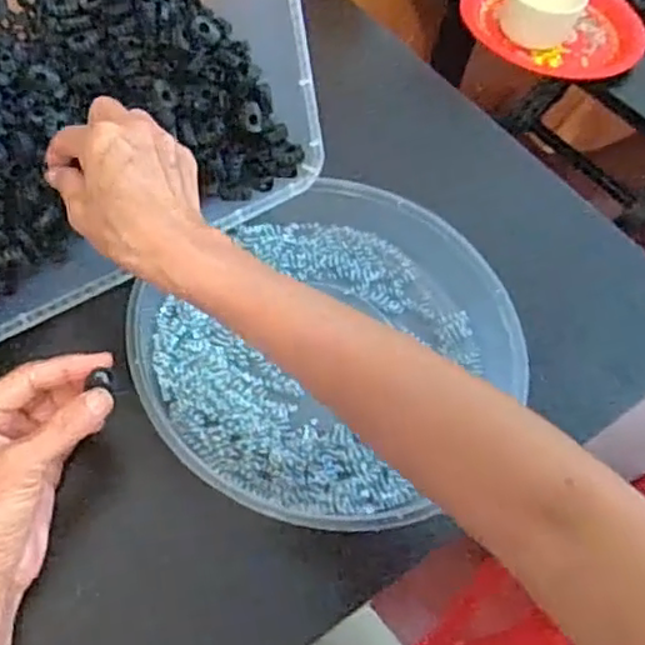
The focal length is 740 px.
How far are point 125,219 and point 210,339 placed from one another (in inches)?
4.55

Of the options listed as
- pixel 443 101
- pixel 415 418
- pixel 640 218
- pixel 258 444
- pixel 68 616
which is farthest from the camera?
pixel 640 218

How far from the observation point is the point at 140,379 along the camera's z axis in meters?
0.419

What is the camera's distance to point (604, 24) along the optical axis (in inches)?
28.74

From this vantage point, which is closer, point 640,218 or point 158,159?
point 158,159

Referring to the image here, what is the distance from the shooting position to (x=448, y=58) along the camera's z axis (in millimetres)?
855

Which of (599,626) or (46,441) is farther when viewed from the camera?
(46,441)

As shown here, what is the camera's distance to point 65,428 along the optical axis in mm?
369

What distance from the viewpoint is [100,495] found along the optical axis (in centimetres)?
42.5

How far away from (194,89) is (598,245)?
338mm

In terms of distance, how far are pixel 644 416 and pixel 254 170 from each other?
1.435 meters

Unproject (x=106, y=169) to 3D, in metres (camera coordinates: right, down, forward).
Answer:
(-0.115, -0.082, 0.383)

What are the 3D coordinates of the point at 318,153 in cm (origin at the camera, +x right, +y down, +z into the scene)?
(-0.3, -11.7, 50.4)

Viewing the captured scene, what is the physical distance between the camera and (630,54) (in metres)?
0.704

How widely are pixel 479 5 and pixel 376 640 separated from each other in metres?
0.565

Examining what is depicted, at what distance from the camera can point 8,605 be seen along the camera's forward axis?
0.357 meters

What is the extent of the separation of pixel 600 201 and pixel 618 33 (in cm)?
19.4

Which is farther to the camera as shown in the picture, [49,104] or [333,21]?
[333,21]

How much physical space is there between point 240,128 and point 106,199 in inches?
5.51

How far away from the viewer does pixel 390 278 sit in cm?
52.4

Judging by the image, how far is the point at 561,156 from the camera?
867 mm

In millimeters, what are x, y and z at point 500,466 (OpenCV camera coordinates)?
(73, 59, 332)

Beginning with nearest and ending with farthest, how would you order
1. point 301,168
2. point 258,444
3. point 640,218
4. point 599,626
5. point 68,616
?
point 599,626 → point 68,616 → point 258,444 → point 301,168 → point 640,218
